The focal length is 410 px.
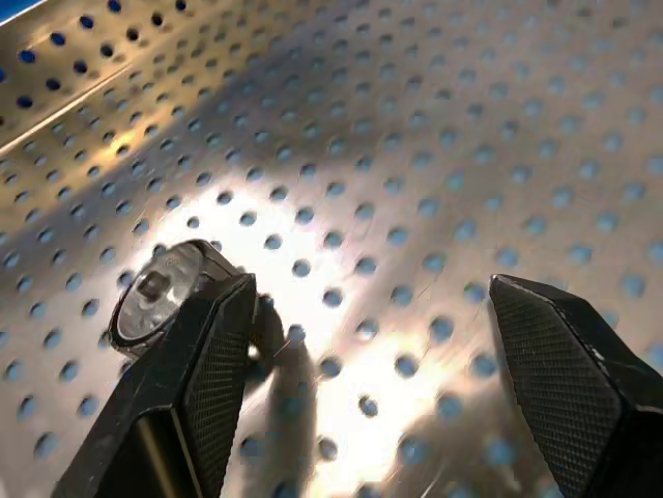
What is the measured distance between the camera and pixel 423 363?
0.363 ft

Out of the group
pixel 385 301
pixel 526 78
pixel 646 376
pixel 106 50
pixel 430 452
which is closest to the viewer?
pixel 646 376

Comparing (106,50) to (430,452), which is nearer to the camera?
(430,452)

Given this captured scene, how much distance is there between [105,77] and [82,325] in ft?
0.414

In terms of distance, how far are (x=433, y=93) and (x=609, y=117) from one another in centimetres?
6.1

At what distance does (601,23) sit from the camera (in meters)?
0.165

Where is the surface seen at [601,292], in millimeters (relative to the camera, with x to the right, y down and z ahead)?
(75, 10, 112)

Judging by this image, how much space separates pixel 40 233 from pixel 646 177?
21.8 centimetres

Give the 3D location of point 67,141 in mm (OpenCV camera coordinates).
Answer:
(-113, -49, 178)

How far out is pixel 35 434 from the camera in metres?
0.121

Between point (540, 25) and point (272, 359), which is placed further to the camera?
point (540, 25)

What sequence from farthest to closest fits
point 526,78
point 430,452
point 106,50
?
point 106,50
point 526,78
point 430,452

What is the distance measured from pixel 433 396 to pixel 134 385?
0.073 metres

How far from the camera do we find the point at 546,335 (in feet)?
0.256

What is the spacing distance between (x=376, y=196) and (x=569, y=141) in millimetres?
68

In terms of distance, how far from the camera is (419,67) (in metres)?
0.168

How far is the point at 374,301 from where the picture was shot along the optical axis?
0.122 m

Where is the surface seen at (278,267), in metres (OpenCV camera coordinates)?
(-0.016, 0.005, 0.134)

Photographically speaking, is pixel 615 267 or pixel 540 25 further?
pixel 540 25

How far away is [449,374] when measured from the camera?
0.108 metres

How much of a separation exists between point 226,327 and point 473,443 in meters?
0.066

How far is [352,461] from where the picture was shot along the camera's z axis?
101mm

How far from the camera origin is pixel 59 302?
14.4cm
